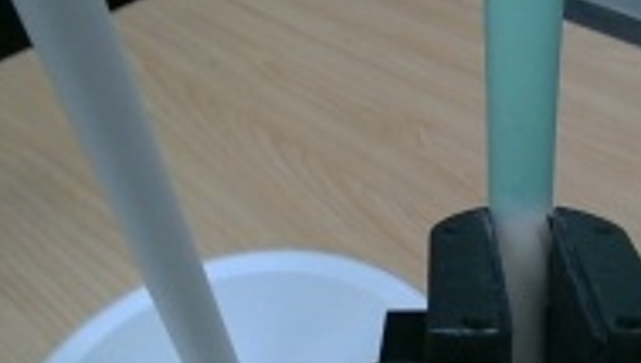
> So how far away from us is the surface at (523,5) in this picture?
Estimated at 0.084 m.
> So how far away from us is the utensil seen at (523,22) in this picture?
Estimated at 0.085 m.
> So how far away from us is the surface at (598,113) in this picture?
Estimated at 0.461 m.
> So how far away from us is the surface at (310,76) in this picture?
Estimated at 0.538 m.
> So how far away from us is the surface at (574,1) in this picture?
Estimated at 1.715 m.
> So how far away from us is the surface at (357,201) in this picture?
Estimated at 0.431 m.
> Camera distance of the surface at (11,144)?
Estimated at 0.521 m.
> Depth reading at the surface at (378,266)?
The depth is 0.389 m.
